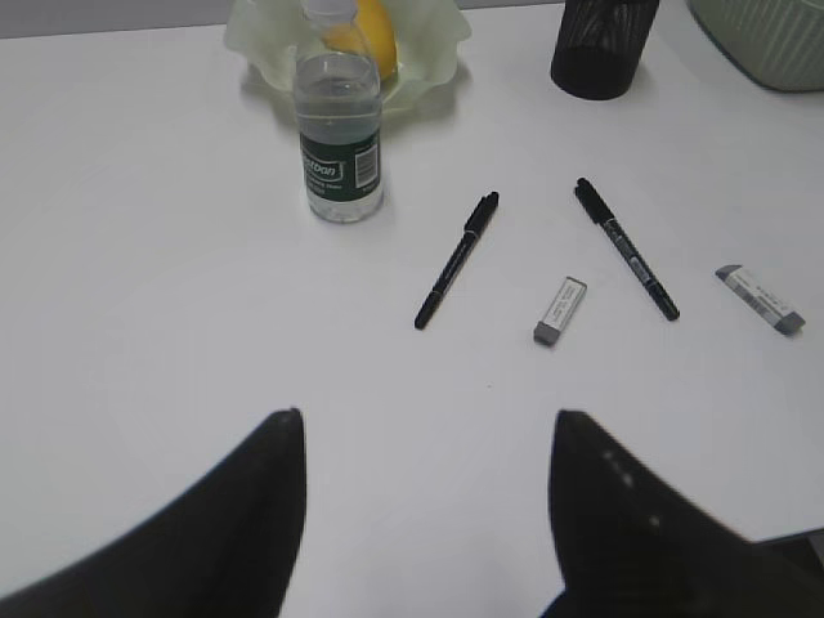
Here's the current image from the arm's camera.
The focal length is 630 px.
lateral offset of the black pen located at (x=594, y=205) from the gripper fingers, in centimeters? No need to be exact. Right by 14 cm
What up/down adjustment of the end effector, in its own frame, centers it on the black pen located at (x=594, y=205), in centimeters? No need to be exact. Down by 5 cm
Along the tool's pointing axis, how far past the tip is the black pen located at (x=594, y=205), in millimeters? About 385 mm
